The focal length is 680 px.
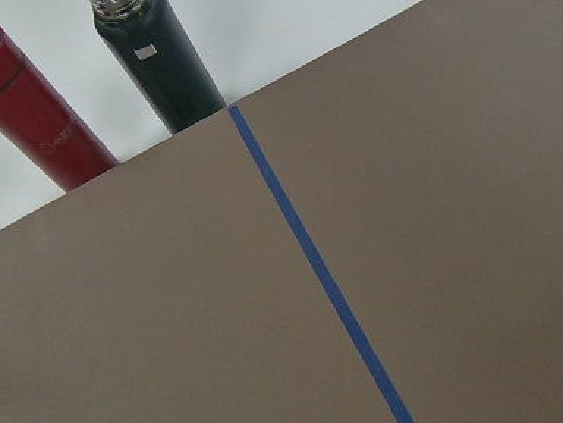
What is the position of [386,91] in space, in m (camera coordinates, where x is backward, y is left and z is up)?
(-0.611, -0.095, 0.109)

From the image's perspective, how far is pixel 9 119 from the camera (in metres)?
0.63

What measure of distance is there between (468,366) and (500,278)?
7.1 cm

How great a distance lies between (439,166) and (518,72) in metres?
0.12

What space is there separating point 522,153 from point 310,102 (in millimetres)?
198

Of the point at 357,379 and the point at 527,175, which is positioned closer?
the point at 357,379

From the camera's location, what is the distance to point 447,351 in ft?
1.59

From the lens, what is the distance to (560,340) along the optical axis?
1.524ft

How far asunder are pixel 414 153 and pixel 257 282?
17.0 centimetres

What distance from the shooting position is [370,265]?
53.3 cm

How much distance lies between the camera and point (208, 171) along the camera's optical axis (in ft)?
2.04

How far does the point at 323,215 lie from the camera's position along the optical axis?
22.32 inches

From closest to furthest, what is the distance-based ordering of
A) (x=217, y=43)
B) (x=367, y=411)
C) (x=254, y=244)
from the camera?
(x=367, y=411), (x=254, y=244), (x=217, y=43)

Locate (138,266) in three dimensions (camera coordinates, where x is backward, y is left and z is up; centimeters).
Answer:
(-59.3, 12.0, -4.6)

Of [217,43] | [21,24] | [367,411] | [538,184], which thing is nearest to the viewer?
[367,411]

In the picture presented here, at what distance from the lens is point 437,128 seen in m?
0.58

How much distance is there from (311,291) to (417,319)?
0.09 meters

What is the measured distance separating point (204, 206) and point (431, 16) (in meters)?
0.28

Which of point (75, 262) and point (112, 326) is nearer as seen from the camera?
point (112, 326)

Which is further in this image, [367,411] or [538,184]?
[538,184]

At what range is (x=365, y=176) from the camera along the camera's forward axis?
57.4 centimetres

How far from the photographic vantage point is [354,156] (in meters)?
0.59

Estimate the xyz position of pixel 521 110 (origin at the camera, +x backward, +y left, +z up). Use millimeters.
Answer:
(-562, -203, 85)
